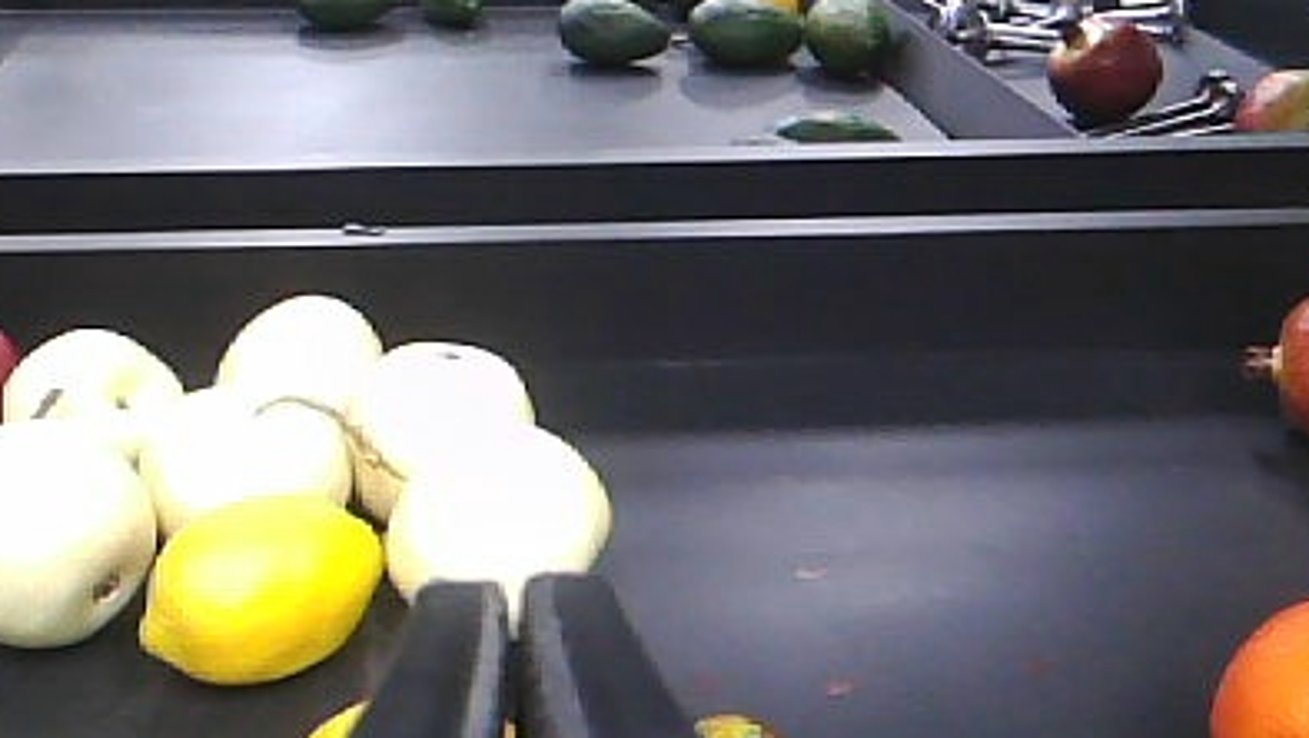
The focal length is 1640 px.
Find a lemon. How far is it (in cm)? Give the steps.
Location: (260, 590)
Edges: (151, 590), (373, 590)
Apparent size = 373 − 151 = 222 px
True size ≈ 8.0 cm
Distance from the camera = focal length × true size ÷ apparent size = 1640 × 8.0 ÷ 222 = 59.1 cm
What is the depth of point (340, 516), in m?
0.610
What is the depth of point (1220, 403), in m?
0.809
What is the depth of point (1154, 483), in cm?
73.4
